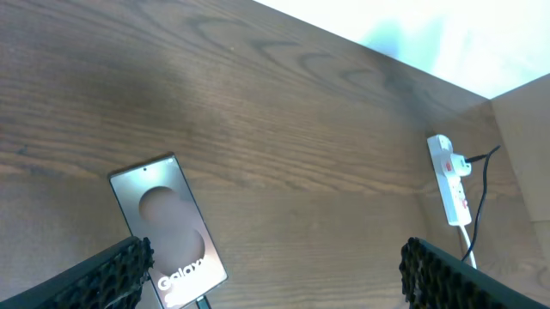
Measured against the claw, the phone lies left.
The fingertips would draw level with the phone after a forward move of 0.187 m.
